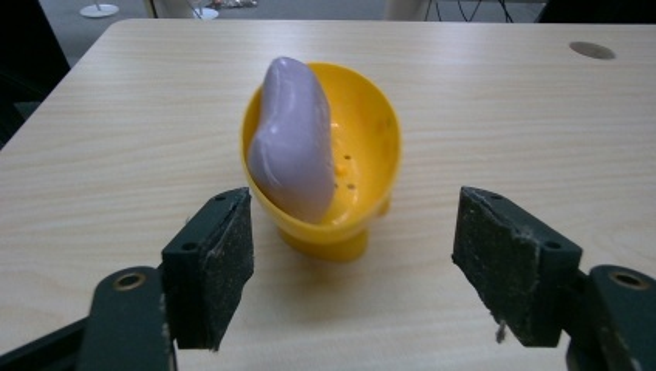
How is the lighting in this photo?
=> Even and fairly bright
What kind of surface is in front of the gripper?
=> A light wood-grain tabletop
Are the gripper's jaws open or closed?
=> The gripper's jaws are open.
If I drew a straight line from pixel (319,240) to the small yellow bowl at pixel (364,146), how long would it be in cm? A rough figure will do. Say it as you would aloud.
=> Seven centimetres.
